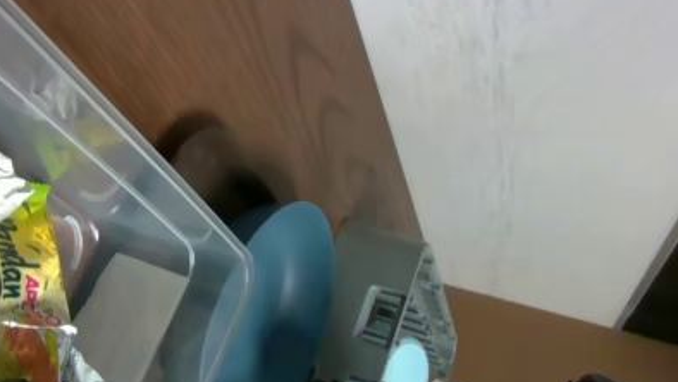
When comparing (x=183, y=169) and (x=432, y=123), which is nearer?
(x=183, y=169)

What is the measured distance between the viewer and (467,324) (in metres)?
1.207

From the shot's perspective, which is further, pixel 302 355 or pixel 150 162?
pixel 302 355

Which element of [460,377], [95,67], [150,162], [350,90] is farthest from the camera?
[460,377]

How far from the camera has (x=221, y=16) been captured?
0.380 m

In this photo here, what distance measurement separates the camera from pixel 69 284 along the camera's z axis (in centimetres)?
29.4

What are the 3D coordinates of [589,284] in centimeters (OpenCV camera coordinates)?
(43.0, 16.3, 99.0)

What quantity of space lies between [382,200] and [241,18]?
0.431 metres

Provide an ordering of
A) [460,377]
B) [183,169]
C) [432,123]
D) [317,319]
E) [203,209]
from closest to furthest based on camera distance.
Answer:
[203,209]
[183,169]
[317,319]
[432,123]
[460,377]

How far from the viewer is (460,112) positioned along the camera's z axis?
67.0 centimetres

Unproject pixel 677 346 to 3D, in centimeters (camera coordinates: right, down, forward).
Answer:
(63.9, 29.6, 109.1)

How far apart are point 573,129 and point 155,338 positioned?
0.516 meters

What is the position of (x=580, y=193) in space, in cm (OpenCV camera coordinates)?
(30.8, 0.4, 73.9)

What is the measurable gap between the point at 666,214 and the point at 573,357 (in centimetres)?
50.8

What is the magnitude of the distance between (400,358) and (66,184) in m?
0.484

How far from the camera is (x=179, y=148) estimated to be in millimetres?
356

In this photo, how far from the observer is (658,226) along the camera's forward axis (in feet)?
2.470

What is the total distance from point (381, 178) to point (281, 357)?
1.068 ft

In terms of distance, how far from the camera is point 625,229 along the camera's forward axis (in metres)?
0.784

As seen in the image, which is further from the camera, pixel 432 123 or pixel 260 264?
pixel 432 123

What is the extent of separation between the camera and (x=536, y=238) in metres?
0.899

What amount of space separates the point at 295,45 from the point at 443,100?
0.790 feet

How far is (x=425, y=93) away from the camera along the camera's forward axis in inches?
25.93
